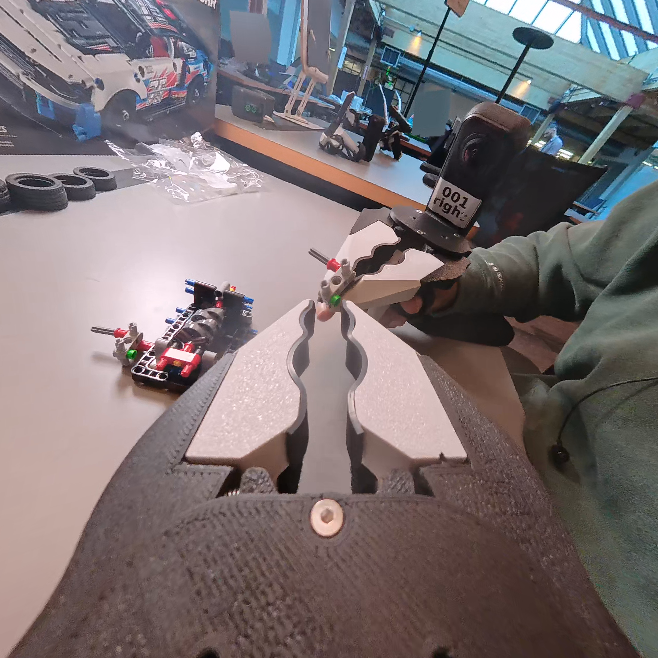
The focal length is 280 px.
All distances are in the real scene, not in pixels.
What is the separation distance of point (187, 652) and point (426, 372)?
0.08 m

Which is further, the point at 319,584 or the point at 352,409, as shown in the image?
the point at 352,409

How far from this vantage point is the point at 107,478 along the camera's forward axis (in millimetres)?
146

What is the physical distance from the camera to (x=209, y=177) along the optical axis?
47.2cm

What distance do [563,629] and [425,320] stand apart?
320 millimetres

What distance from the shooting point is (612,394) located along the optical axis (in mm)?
204

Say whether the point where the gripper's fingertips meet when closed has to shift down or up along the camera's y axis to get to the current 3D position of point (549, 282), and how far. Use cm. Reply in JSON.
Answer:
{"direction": "up", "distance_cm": 4.1}

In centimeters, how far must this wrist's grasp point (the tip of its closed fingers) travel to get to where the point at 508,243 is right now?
32.5

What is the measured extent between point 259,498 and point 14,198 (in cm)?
41.5

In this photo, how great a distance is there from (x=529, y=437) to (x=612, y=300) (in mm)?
152

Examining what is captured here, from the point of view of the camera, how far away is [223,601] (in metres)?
0.04

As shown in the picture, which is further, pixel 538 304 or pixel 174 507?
pixel 538 304

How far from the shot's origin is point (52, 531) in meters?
0.13

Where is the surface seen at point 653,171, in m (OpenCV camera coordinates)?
(5.280, -2.560, 4.498)

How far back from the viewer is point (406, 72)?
4988 millimetres

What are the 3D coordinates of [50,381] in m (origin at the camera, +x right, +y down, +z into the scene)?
(-0.174, 0.033, 0.172)

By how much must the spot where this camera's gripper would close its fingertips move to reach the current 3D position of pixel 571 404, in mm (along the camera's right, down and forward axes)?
(204, 78, 80)

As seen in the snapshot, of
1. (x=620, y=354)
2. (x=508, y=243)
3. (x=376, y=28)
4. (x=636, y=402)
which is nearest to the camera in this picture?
(x=636, y=402)

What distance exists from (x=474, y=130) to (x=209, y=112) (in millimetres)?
585

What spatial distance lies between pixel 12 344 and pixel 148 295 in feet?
0.30

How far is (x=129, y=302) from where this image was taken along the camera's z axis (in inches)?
9.36

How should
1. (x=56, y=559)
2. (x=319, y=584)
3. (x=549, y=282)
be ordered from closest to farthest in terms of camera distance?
(x=319, y=584)
(x=56, y=559)
(x=549, y=282)

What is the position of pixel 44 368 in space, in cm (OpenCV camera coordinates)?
(-18.2, 2.5, 17.7)

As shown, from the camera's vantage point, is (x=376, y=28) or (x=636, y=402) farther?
(x=376, y=28)

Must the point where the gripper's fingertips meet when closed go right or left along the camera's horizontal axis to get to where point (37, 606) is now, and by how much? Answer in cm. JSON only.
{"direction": "left", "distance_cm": 11.6}

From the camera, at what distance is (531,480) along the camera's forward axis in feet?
0.20

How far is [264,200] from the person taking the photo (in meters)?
0.51
